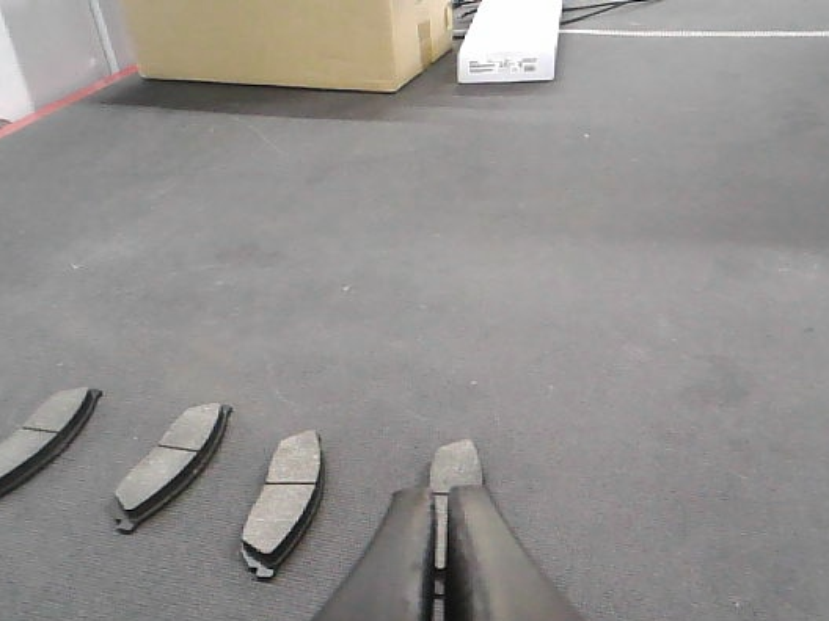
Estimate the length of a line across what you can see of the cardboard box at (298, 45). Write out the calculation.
Real size: about 50.2 cm
Edges: (134, 45), (449, 45)
Apparent size = 449 - 134 = 315 px
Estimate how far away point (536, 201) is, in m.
0.81
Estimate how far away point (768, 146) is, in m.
0.88
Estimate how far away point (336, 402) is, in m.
0.56
